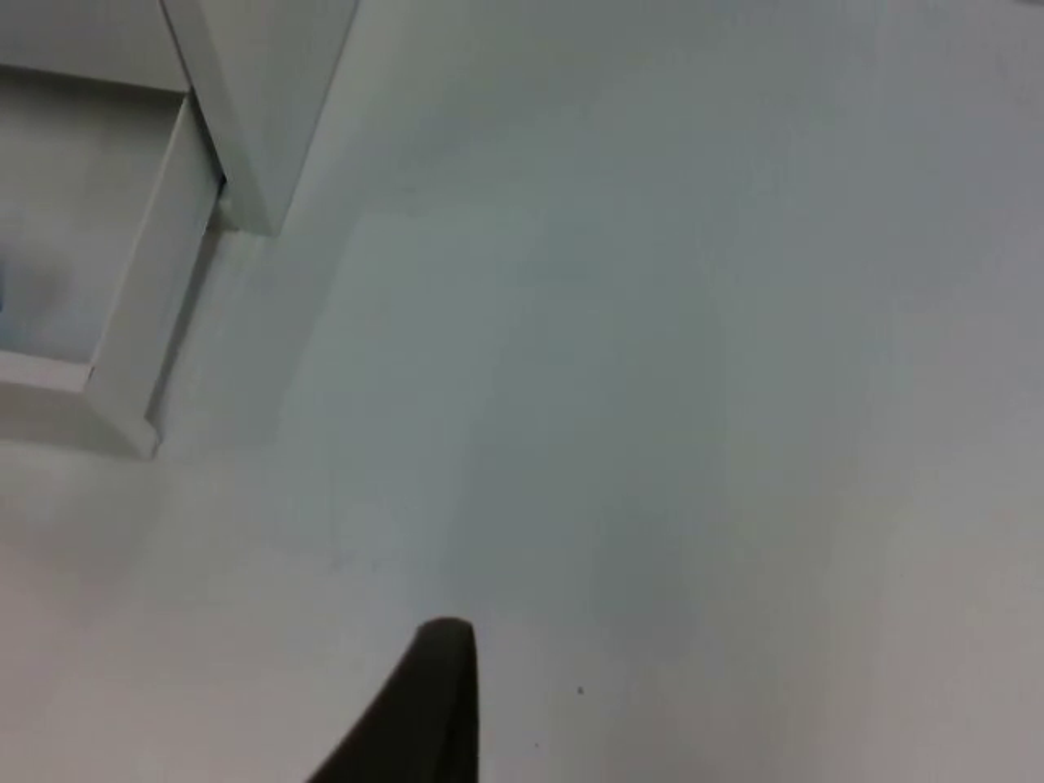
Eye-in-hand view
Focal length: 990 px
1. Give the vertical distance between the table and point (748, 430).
0.000 meters
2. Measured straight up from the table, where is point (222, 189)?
0.032 meters
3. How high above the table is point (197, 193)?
0.051 meters
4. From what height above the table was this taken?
0.399 meters
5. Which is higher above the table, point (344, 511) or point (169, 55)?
point (169, 55)
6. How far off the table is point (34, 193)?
0.021 meters
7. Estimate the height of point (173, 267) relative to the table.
0.048 meters
